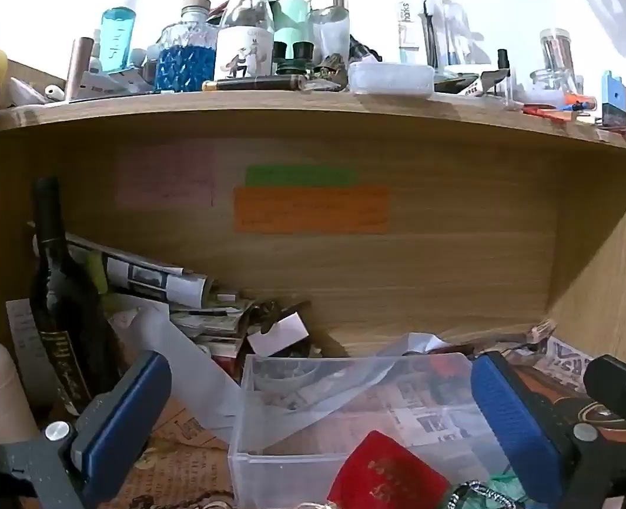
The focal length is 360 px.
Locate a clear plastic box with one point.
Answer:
(263, 466)

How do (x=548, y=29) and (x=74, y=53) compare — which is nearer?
(x=74, y=53)

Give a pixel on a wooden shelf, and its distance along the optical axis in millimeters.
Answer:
[321,107], 256 millimeters

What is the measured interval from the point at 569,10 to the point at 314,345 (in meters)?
0.73

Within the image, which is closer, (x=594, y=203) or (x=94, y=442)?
(x=94, y=442)

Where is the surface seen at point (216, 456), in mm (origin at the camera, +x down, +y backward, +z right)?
(208, -322, -100)

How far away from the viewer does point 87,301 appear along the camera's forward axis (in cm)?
28.3

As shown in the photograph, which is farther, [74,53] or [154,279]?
[154,279]

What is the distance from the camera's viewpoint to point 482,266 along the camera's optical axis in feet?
1.74

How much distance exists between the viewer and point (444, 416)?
0.39 metres

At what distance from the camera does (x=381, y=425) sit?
0.38 meters

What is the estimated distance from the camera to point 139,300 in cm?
35.9

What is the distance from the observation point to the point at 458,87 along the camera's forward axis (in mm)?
280

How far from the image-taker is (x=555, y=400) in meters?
0.39

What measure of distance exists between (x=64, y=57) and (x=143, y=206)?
0.30m

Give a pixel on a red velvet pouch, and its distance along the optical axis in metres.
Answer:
(387, 483), 0.213 metres

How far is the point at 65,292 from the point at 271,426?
10.19 inches

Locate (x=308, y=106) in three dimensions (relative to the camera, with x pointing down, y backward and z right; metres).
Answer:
(-0.110, -0.255, -0.003)

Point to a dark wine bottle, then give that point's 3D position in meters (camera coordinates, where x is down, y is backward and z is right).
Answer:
(60, 295), at (0.036, -0.261, -0.223)

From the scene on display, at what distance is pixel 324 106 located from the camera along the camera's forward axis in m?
0.26

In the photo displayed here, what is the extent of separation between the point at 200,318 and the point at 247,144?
0.23 meters
